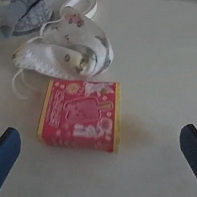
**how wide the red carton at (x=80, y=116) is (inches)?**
Best guess: 1.9 inches.

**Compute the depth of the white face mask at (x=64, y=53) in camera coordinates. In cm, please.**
14.6 centimeters from the camera.

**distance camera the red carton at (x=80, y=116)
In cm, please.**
I'd estimate 11.8 centimeters.

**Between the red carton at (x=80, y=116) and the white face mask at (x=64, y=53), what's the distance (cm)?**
About 5.2 centimeters.

